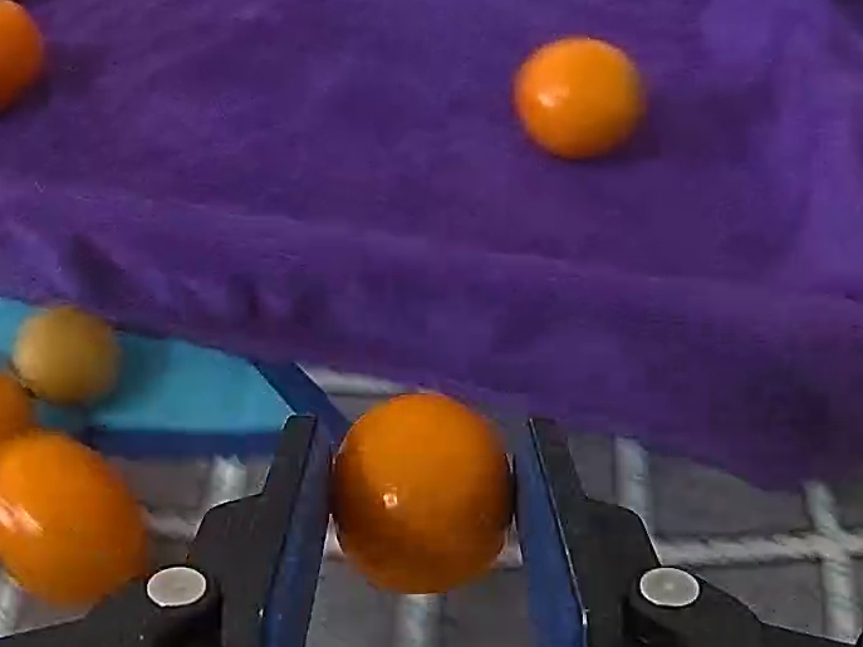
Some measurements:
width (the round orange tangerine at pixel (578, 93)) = 0.04 meters.
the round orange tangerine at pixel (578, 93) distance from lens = 0.20 meters.
